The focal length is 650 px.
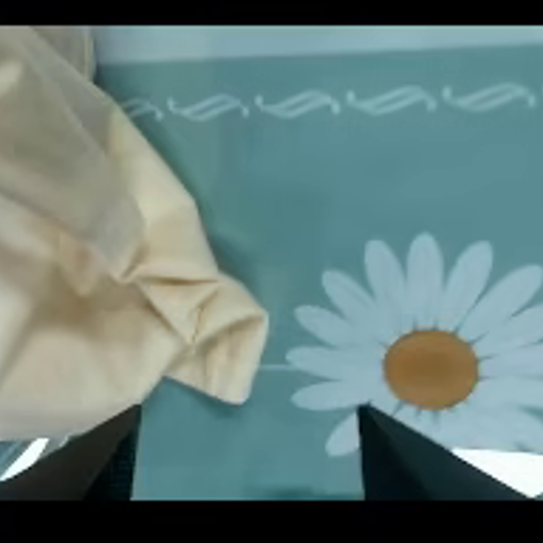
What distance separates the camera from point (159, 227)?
261 millimetres

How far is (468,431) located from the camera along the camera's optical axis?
278 millimetres

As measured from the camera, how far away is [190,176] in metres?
0.268

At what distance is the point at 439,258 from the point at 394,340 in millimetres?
39

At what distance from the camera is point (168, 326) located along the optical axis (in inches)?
10.69

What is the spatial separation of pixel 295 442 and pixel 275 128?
13.9cm

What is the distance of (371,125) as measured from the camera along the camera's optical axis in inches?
10.00

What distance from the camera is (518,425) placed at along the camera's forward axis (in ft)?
0.899

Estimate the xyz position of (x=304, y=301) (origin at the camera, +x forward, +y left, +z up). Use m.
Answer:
(0.274, -0.014, -0.013)

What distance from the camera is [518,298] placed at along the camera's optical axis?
26.2cm

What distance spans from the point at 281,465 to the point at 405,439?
0.142 m

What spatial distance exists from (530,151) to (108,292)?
177 millimetres

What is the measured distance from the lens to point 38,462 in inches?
5.79

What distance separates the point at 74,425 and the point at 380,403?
0.435 feet

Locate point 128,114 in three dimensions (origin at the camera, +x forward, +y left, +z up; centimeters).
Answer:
(26.5, 5.8, 6.4)

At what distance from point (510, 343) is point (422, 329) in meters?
0.035

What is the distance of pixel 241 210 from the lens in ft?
0.881

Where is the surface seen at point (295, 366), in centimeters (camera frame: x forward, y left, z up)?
(28.3, -1.0, -4.1)
